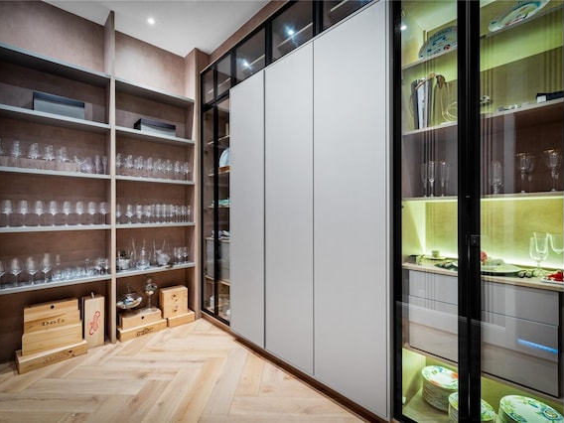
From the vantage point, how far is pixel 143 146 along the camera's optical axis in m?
2.99

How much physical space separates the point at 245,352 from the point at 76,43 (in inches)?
124

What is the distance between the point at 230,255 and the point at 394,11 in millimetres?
2083

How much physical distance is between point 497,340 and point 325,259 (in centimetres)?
89

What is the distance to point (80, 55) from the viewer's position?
2.62m

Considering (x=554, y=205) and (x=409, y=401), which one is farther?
(x=409, y=401)

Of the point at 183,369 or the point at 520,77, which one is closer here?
the point at 520,77

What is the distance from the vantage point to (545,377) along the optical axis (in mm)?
1083

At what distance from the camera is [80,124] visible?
2.41 meters

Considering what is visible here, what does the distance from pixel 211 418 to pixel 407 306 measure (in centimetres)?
127

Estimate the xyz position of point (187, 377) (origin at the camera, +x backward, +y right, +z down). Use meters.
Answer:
(-2.02, -0.68, 1.19)

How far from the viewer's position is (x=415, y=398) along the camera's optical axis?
1.45 metres

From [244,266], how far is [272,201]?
658 mm

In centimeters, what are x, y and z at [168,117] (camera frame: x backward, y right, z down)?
(-317, -127, -105)

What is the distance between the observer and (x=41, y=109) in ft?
7.44

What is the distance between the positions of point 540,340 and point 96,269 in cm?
309

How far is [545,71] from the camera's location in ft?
3.55

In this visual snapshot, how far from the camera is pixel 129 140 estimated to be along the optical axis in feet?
9.54

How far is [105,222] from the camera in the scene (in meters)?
2.65

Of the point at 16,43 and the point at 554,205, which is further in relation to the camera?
the point at 16,43

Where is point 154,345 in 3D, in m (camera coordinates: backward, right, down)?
(-2.53, -1.14, 1.19)

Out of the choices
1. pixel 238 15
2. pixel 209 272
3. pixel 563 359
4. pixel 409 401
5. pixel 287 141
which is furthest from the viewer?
pixel 209 272

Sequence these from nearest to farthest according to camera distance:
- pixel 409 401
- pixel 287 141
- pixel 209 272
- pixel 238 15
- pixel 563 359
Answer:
pixel 563 359 → pixel 409 401 → pixel 287 141 → pixel 238 15 → pixel 209 272
